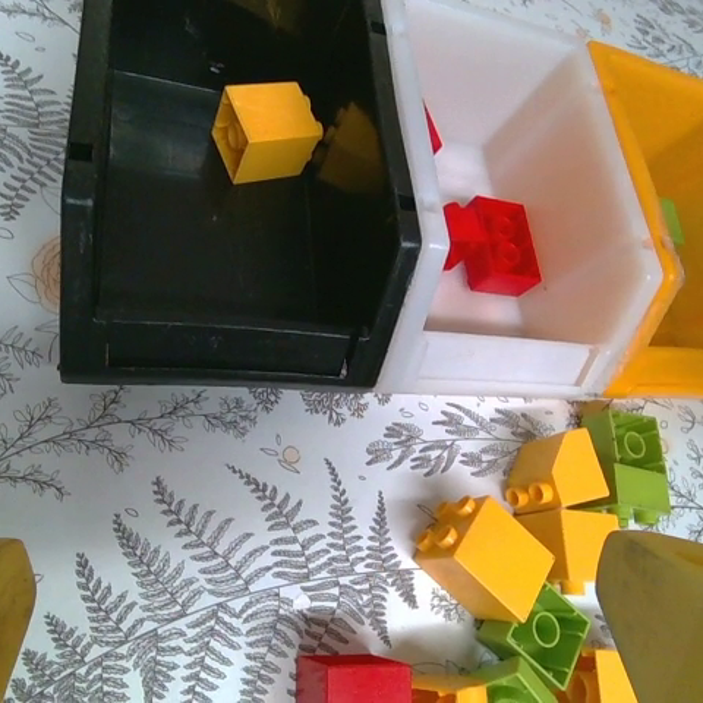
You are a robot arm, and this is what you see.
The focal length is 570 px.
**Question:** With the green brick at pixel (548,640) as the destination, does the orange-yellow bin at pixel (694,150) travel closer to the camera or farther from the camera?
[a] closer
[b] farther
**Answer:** [a]

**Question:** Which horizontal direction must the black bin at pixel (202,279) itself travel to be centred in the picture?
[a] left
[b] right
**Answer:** [b]

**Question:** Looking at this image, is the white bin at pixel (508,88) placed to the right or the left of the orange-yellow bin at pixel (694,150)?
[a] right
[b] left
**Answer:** [b]

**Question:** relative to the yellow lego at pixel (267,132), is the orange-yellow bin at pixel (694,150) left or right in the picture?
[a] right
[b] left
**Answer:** [a]

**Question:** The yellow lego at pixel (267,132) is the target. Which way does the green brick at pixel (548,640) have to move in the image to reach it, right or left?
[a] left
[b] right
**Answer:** [a]

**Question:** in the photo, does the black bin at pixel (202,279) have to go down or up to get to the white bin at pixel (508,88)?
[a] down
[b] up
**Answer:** [b]

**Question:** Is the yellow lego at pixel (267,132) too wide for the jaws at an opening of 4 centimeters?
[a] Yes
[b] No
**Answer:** [a]

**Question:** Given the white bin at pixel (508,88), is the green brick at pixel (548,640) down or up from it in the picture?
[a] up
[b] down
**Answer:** [b]

